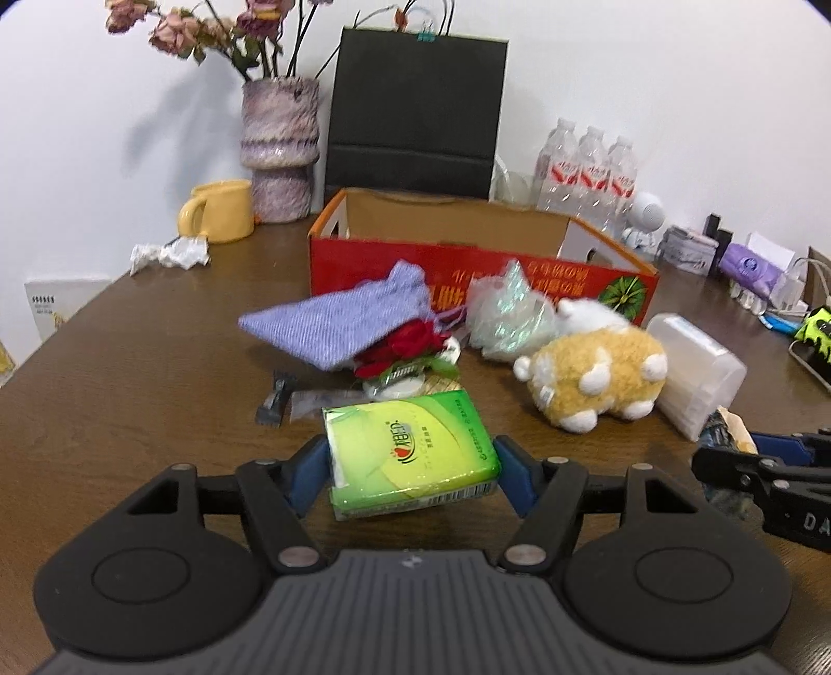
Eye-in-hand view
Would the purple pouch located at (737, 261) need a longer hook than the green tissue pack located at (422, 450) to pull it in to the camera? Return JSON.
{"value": "yes"}

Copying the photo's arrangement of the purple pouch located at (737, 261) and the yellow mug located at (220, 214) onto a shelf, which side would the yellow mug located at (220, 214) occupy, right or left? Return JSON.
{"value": "left"}

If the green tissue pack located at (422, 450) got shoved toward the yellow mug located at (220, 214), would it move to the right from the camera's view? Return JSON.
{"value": "no"}

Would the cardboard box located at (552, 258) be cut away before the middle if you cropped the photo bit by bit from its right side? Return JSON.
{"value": "yes"}

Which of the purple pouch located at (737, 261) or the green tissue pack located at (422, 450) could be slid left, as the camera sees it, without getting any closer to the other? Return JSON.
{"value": "the green tissue pack"}

